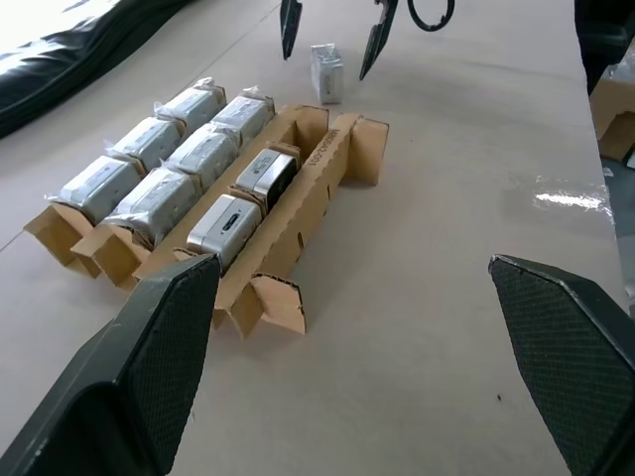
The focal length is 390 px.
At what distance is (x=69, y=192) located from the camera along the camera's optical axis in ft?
0.697

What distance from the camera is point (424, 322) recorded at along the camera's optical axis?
0.206m

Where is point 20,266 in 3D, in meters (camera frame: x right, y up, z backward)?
(-0.188, -0.013, -0.239)

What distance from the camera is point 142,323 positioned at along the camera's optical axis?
0.214 feet

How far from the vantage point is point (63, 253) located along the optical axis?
0.229m

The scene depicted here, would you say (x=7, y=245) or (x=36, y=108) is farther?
(x=36, y=108)

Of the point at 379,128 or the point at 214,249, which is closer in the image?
the point at 214,249

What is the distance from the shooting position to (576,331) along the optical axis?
68 millimetres

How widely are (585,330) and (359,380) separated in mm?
134

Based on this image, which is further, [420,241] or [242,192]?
[420,241]

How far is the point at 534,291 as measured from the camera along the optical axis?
0.271 feet

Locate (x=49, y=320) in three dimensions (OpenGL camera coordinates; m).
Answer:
(-0.152, -0.043, -0.215)

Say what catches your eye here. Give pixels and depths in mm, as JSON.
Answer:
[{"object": "tray", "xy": [319, 184], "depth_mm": 238}]

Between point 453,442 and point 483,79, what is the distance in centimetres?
33.7

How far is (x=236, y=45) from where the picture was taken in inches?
17.05

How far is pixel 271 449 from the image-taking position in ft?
0.554

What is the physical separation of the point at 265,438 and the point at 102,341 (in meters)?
0.130

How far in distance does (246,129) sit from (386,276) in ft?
0.433
